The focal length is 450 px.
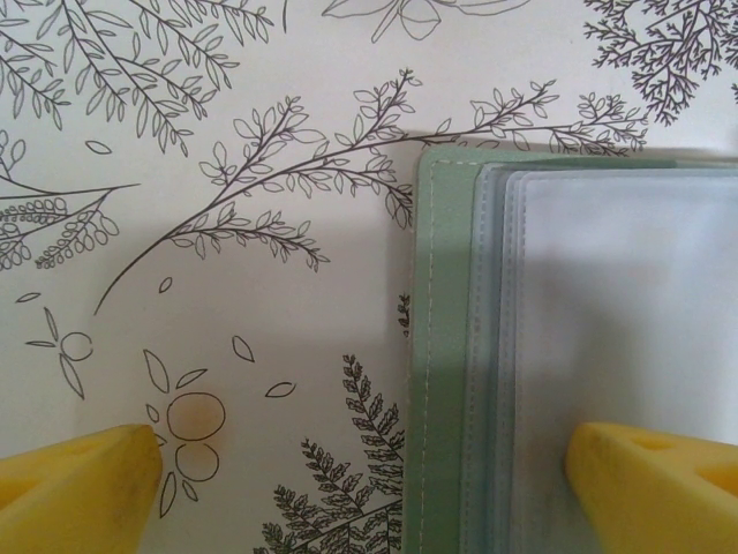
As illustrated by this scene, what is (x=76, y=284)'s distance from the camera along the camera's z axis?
0.322 ft

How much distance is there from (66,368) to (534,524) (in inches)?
4.33

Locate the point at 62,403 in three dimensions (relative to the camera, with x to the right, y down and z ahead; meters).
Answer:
(-0.068, 0.028, 0.098)

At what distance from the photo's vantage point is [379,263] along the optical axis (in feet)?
0.33

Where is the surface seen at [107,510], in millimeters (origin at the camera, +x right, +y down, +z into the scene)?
(-43, 37, 71)

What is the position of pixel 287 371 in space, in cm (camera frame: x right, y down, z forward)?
(-1.9, 2.1, 10.0)

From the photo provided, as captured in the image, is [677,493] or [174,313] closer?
[677,493]

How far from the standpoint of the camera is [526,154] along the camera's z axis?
10.1 centimetres

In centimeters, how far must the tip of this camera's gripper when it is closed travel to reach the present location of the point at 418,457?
1.2

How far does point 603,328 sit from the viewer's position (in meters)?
0.10

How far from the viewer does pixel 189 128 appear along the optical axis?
0.326 feet

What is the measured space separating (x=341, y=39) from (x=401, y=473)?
9.8cm

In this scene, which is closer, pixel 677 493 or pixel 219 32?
pixel 677 493

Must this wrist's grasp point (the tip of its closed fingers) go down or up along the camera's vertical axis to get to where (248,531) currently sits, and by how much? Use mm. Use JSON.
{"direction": "down", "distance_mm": 22}

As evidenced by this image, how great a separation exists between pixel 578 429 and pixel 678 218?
5.2 centimetres

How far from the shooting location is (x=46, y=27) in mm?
99

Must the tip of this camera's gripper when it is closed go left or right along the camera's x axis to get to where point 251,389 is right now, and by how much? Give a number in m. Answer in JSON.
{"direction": "left", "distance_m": 0.029}

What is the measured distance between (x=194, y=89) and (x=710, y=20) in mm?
120

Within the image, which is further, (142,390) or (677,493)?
(142,390)

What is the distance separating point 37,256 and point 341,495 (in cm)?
8.6

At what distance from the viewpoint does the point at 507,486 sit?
0.10 metres

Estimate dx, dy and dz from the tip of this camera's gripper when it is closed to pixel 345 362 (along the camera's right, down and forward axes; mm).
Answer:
(-8, -15, 6)

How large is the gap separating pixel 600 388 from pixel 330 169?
7.8 cm

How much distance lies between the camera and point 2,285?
9.8 centimetres

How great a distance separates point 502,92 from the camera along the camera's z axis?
0.334 ft
